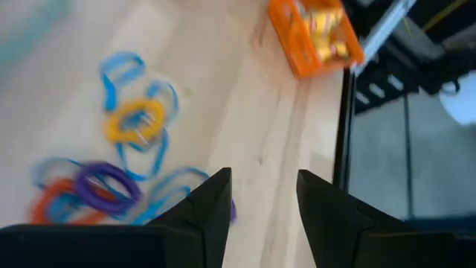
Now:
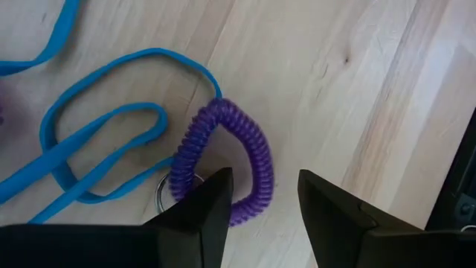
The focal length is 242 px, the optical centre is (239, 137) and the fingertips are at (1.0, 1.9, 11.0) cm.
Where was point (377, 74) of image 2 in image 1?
[275, 168]
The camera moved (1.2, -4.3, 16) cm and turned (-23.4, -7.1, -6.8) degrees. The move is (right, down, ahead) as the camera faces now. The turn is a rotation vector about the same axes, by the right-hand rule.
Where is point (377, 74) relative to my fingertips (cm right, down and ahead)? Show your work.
Match in image 1: (275, 168)
Lens distortion: small
Corrected for the turn = (275, 168) rotated by (23.4, 7.1, 6.8) degrees = (310, 73)
Disparity in x = 310 - 377 = -67 px
Pixels from centre = 310 - 239 = 71 px
Depth = (focal length × move right - pixels from centre × move ahead) / disparity = (242 × 1.2 - 71 × 16) / (-67) = (290.4 - 1136) / (-67) = -845.6 / (-67) = 12.6 cm
Right of the camera = (x - centre x) × depth / focal length = (377 - 239) × 12.6 / 242 = 7.2 cm
Down from the camera = (y - centre y) × depth / focal length = (74 - 137) × 12.6 / 242 = -3.3 cm
Offset = (right, down, depth) - fingertips = (7.2, -3.3, 12.6) - (1.0, 1.9, 11.0) = (6.2, -5.2, 1.6) cm
Would the fingertips close on that exact spot? no
